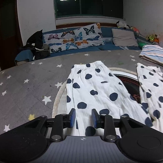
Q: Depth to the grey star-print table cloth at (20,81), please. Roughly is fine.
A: approx. 0.29 metres
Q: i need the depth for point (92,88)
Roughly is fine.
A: approx. 0.24 metres
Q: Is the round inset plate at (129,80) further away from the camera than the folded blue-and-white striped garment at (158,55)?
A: no
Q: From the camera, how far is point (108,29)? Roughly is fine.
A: approx. 1.70 metres
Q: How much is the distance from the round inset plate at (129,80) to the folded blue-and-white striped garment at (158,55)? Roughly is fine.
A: approx. 0.32 metres
